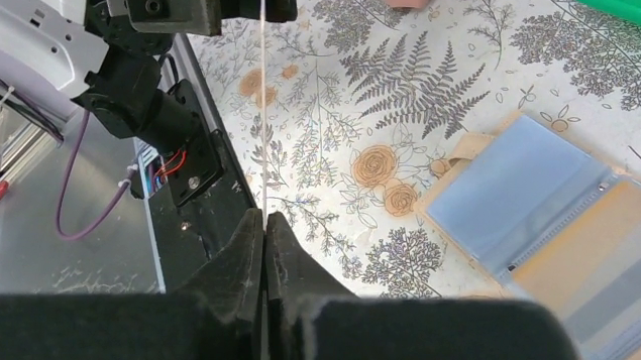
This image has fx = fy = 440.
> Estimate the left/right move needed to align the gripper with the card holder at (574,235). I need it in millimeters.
182 to the right
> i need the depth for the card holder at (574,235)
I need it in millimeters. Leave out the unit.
256
